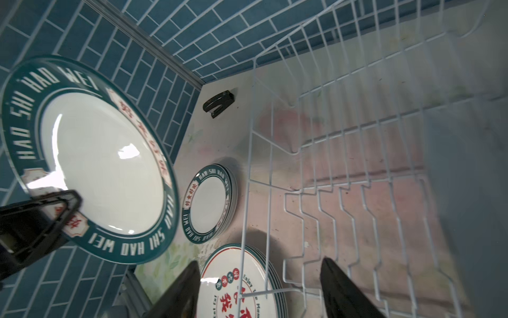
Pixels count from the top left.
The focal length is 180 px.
Query: To look directly at the dish rack located at x=346, y=95, should a person sharing the camera's viewpoint turn left or right?
A. left B. right
Result: B. right
Query: Pushing it away from the image centre, which direction does the pale plate located at x=80, y=141 go: left or right?
A. right B. left
Result: B. left
Query: If the robot turns its camera a little to the left, does the pale plate located at x=80, y=141 move toward the middle of the view?
A. yes B. no
Result: A. yes
Query: In a per-half count of items, which half's total, right or left, does the dish rack located at x=346, y=95 not add to?
A. left B. right
Result: A. left
